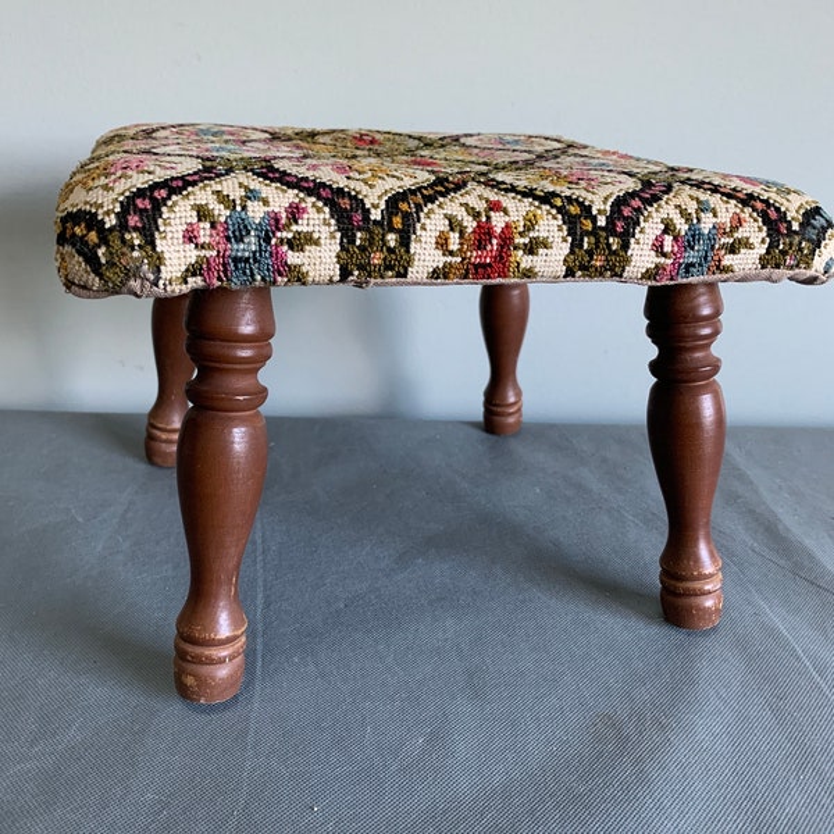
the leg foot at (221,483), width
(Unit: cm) approx. 3.1 centimetres
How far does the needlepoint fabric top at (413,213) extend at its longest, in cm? approx. 28.4 centimetres
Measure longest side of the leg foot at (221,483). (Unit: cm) approx. 15.3 centimetres
